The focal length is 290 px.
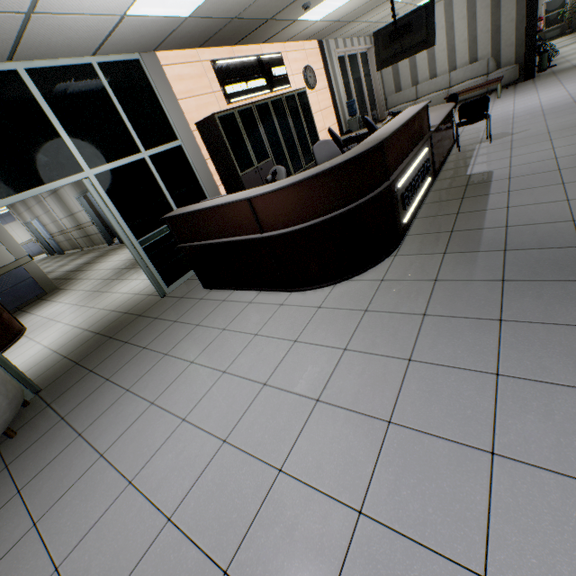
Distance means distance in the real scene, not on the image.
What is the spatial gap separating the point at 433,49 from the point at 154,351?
46.6 ft

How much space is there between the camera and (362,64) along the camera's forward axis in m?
11.2

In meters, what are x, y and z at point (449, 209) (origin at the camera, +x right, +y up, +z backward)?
(2.13, 1.04, -3.80)

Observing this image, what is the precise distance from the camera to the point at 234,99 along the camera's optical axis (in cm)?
583

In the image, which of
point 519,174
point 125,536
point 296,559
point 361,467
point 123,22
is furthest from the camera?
point 519,174

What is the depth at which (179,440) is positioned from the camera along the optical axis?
215cm

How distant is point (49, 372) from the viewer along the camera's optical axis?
3.93 m

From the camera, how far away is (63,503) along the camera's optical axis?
2.04 meters

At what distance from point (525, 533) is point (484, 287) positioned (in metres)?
1.71

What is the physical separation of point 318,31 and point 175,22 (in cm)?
509

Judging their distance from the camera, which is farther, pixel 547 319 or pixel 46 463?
pixel 46 463

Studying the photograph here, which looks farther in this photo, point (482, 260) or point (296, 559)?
point (482, 260)

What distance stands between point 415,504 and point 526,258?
2242 millimetres

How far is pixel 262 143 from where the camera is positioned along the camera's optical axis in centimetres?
579

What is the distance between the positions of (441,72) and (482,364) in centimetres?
1368

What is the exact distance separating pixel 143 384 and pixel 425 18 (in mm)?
9229

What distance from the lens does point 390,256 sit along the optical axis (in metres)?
3.33

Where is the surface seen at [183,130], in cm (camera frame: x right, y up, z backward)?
(-181, 273, -497)

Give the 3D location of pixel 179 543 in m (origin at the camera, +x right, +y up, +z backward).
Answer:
(-0.59, -1.39, -1.56)

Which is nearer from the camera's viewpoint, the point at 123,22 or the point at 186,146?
the point at 123,22

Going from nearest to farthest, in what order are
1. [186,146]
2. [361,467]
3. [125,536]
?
[361,467], [125,536], [186,146]

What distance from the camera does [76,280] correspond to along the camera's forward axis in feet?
27.8

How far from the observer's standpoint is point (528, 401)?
1.54 m
